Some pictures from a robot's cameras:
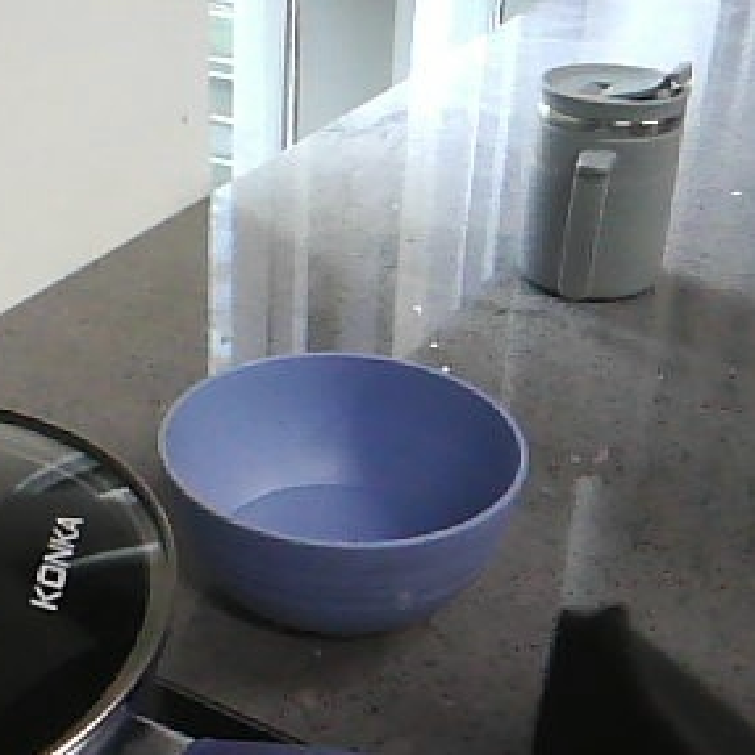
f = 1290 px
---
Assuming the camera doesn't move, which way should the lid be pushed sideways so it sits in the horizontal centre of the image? right
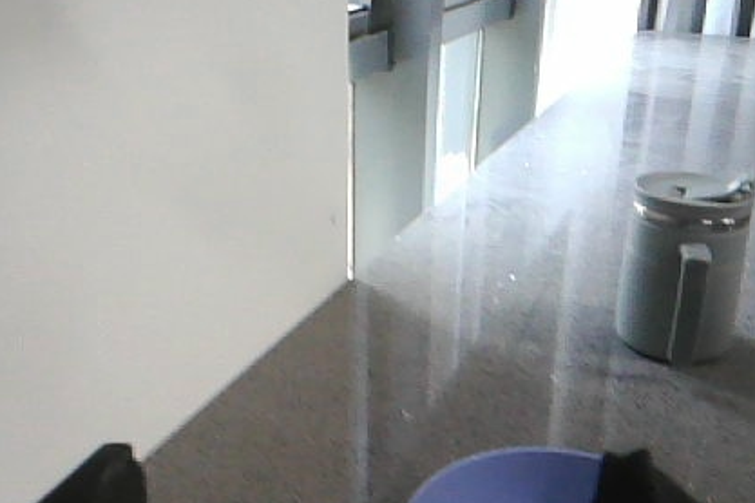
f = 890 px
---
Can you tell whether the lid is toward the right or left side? right
